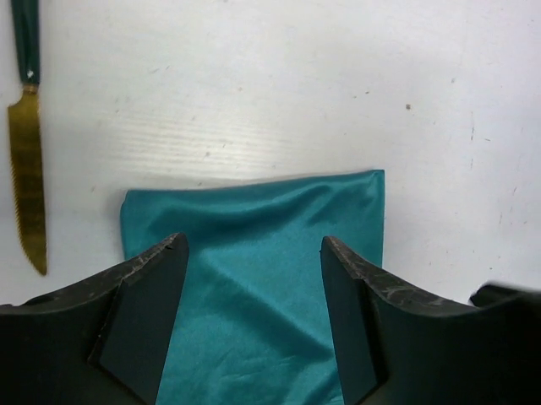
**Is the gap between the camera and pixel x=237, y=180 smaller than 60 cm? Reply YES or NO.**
YES

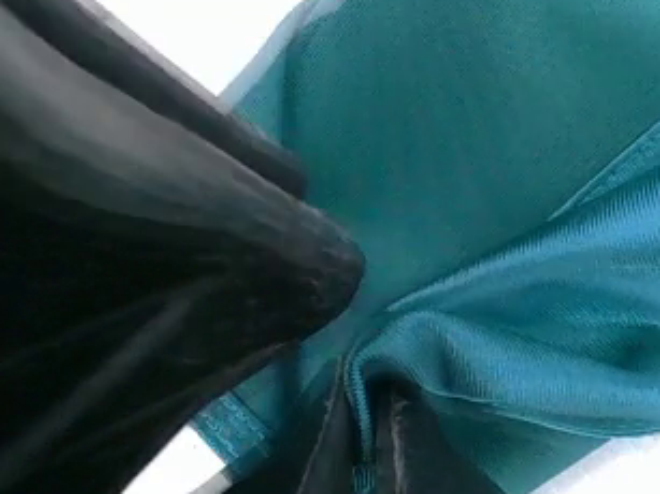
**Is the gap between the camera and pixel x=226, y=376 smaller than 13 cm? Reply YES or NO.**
YES

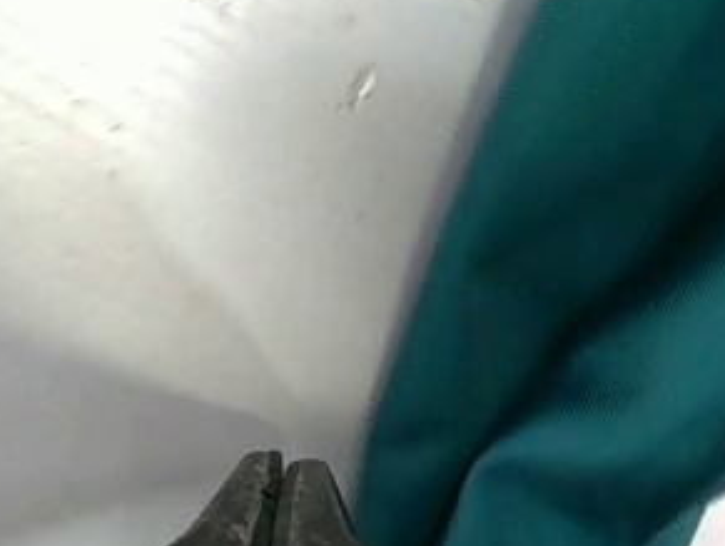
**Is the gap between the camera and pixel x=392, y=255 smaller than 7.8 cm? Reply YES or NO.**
NO

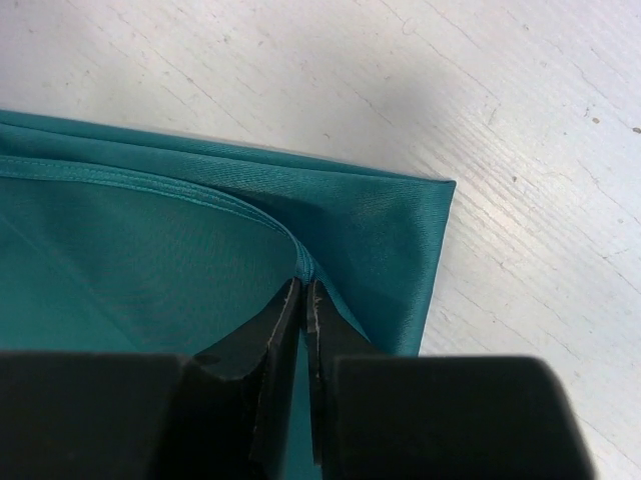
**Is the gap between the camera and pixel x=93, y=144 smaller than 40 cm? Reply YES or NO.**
YES

